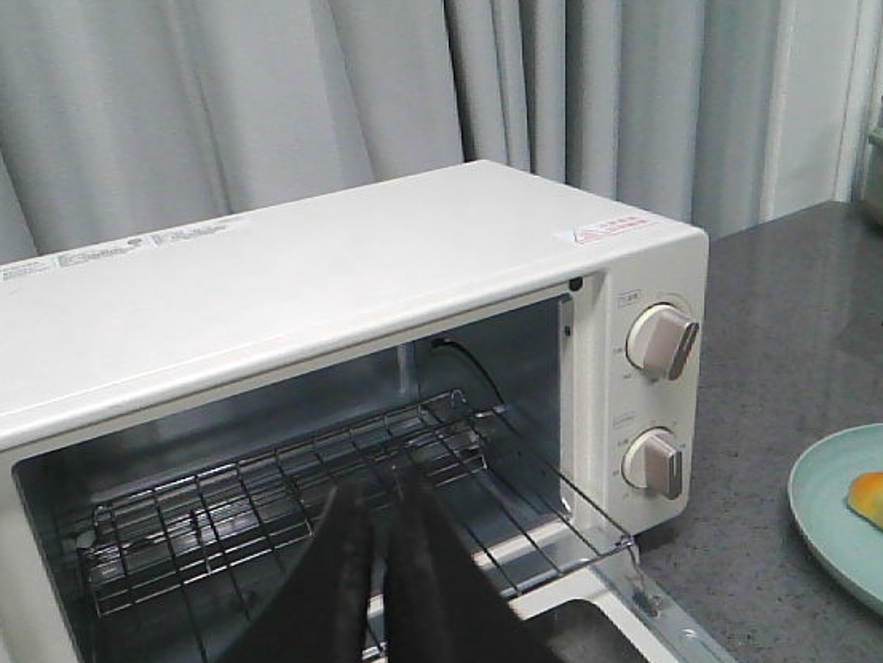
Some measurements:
* **Wrist camera up/down from the tool axis toward the plate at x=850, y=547:** Down.
* **the cream oven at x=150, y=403 horizontal side vs hand:** Left.
* **the plate side relative to gripper (left/right):** Right.
* **the plate observed depth:** 44.7 cm.
